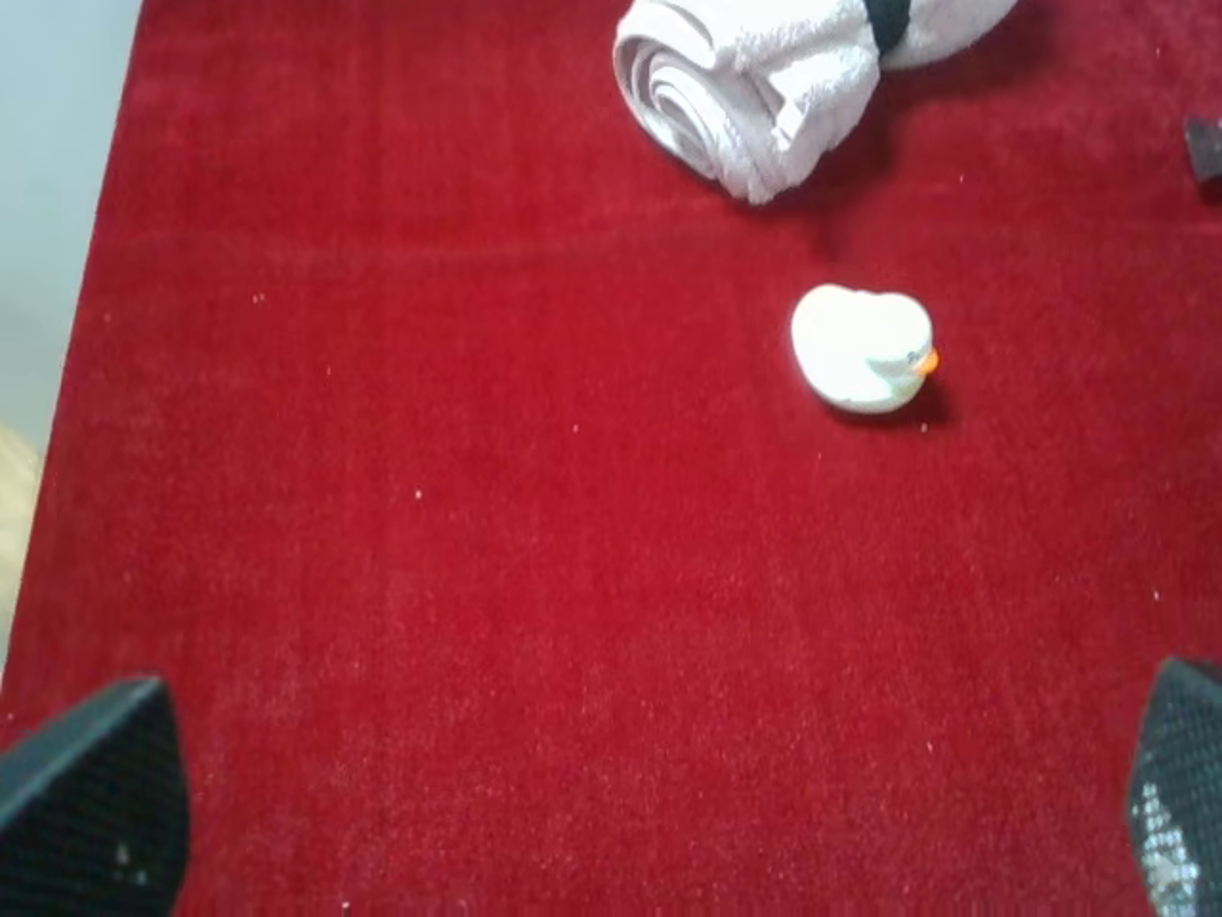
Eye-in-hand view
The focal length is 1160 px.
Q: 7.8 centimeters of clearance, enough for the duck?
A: Yes
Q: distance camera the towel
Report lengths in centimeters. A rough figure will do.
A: About 41 centimeters.
